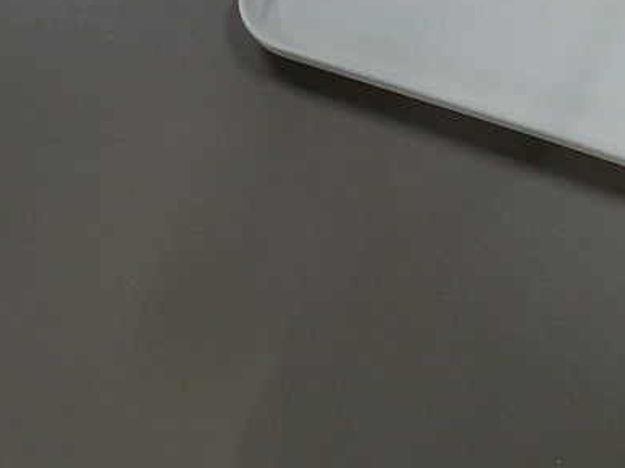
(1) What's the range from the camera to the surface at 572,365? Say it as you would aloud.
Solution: twenty-nine centimetres
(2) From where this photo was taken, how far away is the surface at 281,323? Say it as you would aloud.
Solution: thirty-one centimetres
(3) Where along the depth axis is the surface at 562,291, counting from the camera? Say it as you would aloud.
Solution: thirty centimetres
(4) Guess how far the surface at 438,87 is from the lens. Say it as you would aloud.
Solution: thirty-four centimetres
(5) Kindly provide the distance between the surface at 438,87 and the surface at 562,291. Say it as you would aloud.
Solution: eleven centimetres
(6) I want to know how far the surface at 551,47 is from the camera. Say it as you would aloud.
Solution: thirty-three centimetres
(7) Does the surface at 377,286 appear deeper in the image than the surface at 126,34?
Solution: no
